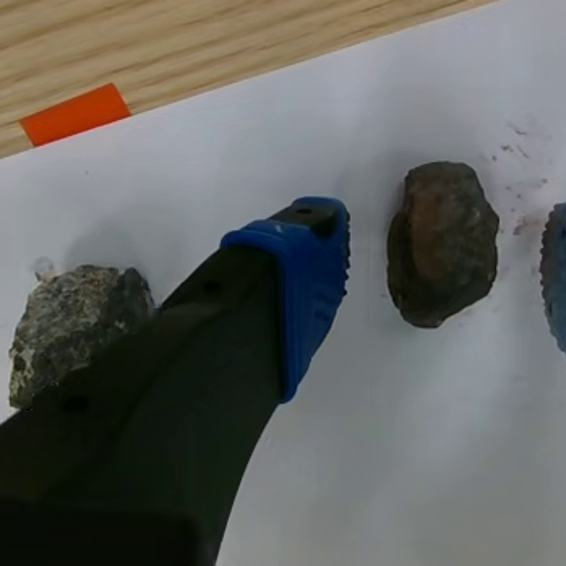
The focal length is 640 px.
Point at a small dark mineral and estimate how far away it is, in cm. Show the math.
Position in the image: (443, 227)
Edge pixels: (443, 162), (443, 320)
Apparent size = 320 − 162 = 158 px
Physical size ≈ 2.7 cm
Distance = focal length × physical size ÷ apparent size = 640 × 2.7 ÷ 158 = 10.9 cm
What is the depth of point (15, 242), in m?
0.123
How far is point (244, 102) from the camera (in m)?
0.113
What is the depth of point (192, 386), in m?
0.086
